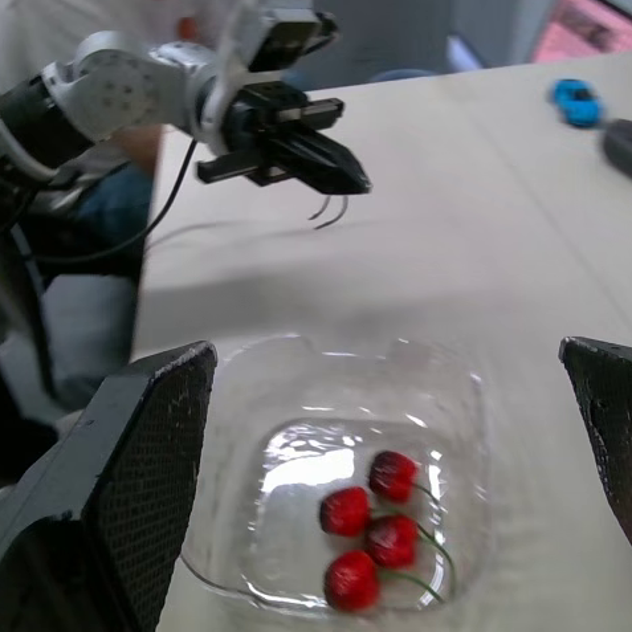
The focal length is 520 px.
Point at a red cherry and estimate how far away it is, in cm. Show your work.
Location: (350, 582)
Edges: (325, 585), (377, 577)
Size in pixels = sqrt((377 - 325)^2 + (585 - 577)^2) = 53 px
Real size: about 2.8 cm
Distance from the camera = focal length * real size / size in pixels = 520 * 2.8 / 53 = 27.5 cm
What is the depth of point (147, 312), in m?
0.447
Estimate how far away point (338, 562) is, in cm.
27.5
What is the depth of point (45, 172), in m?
0.358
